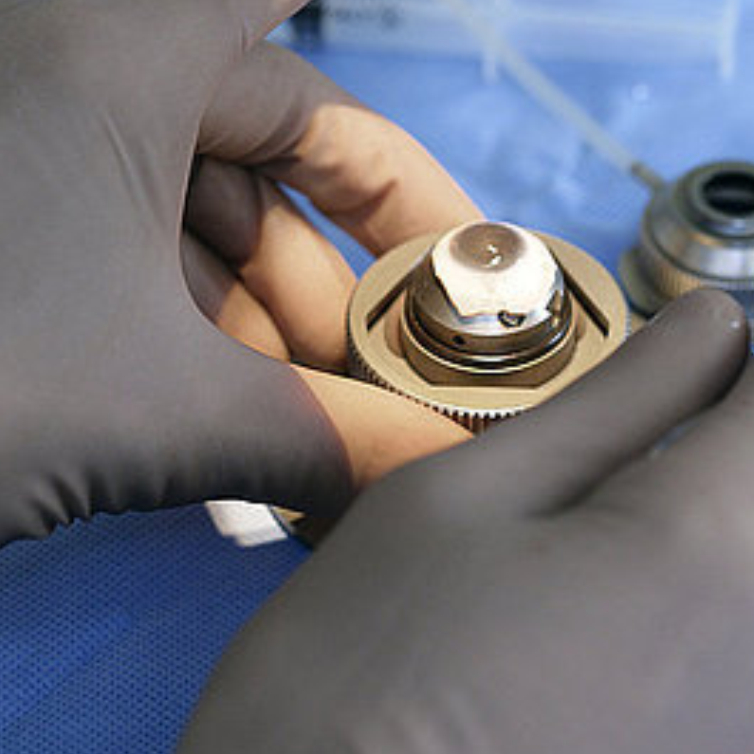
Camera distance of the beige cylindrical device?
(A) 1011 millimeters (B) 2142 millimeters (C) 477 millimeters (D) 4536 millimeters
C
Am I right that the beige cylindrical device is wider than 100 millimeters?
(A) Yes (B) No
B
